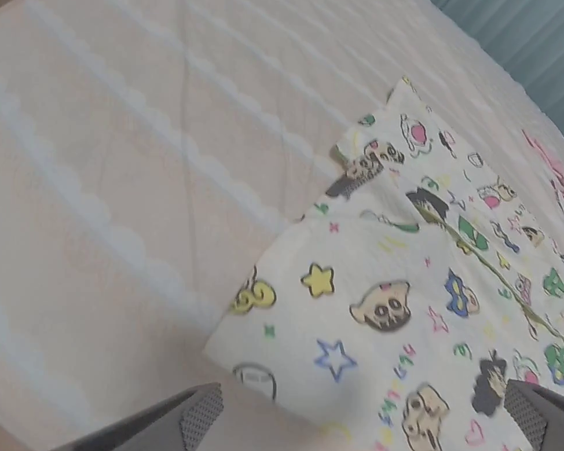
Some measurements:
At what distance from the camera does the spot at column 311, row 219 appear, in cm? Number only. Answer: 20.7
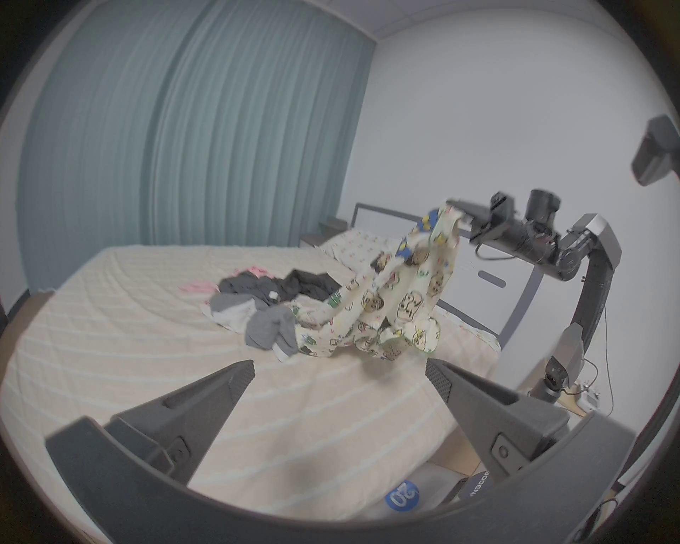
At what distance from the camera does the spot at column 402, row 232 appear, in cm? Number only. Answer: 124.0
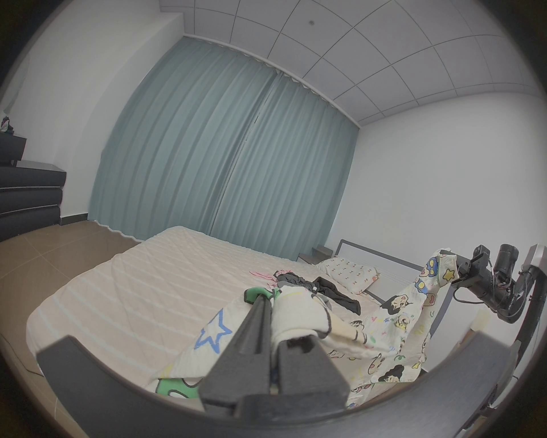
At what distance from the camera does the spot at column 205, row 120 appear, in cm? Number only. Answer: 144.2
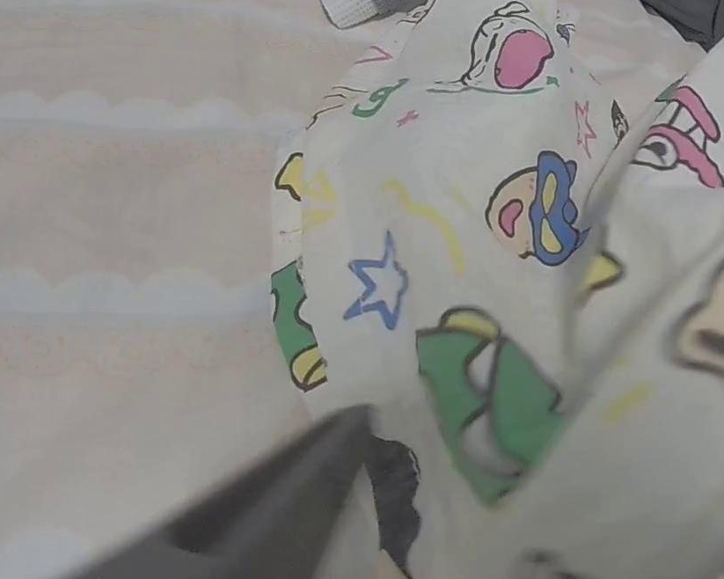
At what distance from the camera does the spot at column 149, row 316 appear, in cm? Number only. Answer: 14.3
